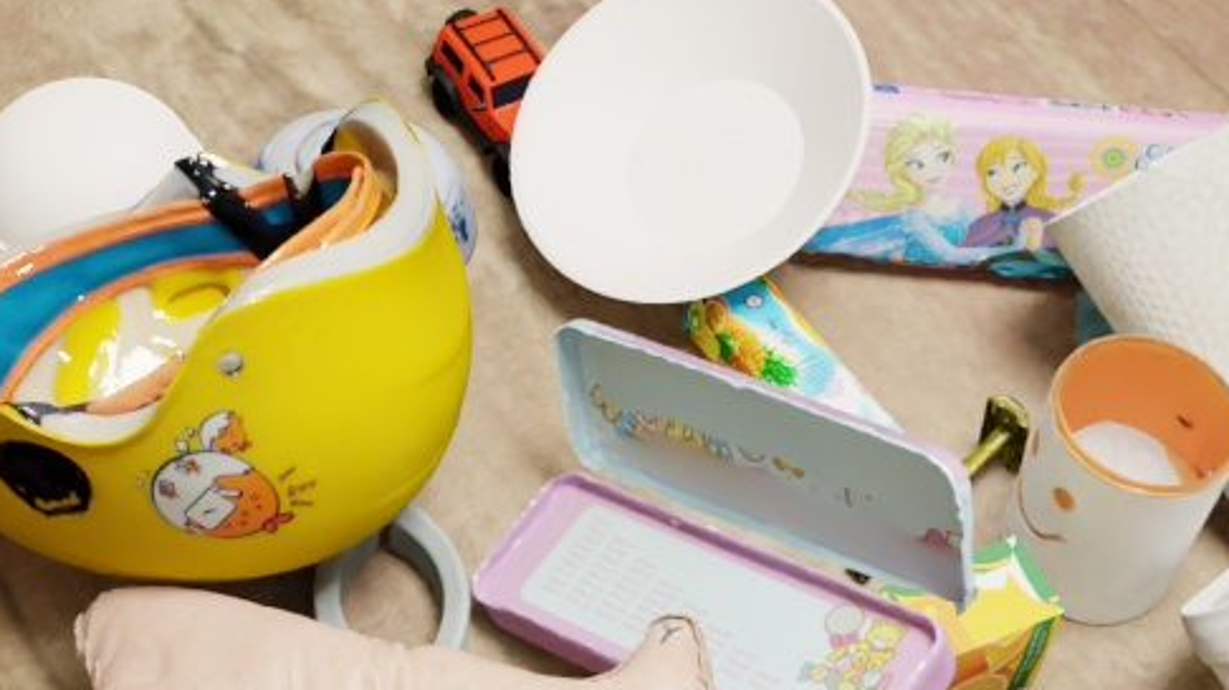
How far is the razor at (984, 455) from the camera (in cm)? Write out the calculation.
Opposite edges: (1022, 404), (883, 589)
True size across the view ≈ 10.2 cm
Size in the image = √((1022 − 883)² + (589 − 404)²) = 231 px
Focal length ≈ 2320 px
Depth = focal length × true size / size in the image = 2320 × 10.2 / 231 = 102.4 cm
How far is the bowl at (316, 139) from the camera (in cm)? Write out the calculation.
Opposite edges: (262, 146), (477, 238)
True size across the view ≈ 10.8 cm
Size in the image = √((477 − 262)² + (238 − 146)²) = 234 px
Depth = focal length × true size / size in the image = 2320 × 10.8 / 234 = 107.1 cm
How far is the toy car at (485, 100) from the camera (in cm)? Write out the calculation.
Opposite edges: (455, 11), (508, 192)
True size across the view ≈ 9.1 cm
Size in the image = √((508 − 455)² + (192 − 11)²) = 189 px
Depth = focal length × true size / size in the image = 2320 × 9.1 / 189 = 111.7 cm
